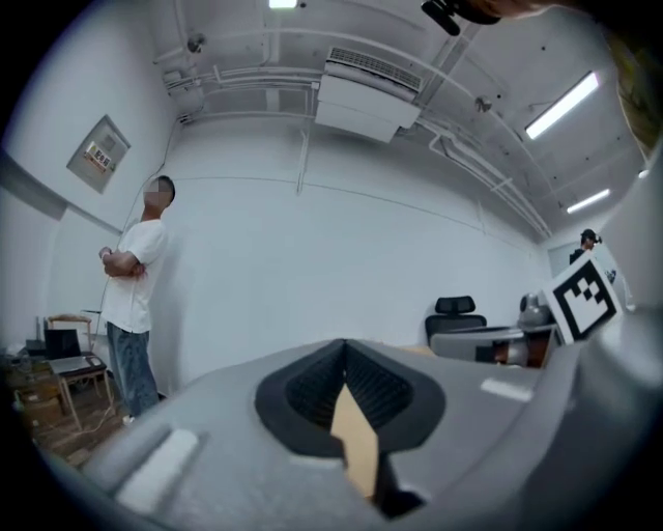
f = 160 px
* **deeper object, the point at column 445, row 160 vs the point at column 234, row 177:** point at column 445, row 160
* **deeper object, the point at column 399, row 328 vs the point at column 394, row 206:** point at column 394, row 206
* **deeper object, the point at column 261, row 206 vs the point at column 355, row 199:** point at column 355, row 199
